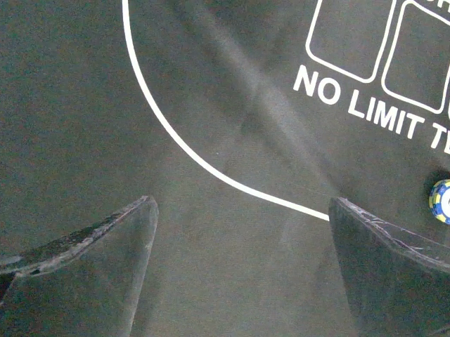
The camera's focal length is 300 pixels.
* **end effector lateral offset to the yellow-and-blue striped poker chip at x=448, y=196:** 19 centimeters to the right
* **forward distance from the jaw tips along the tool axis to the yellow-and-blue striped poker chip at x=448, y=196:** 7 centimeters
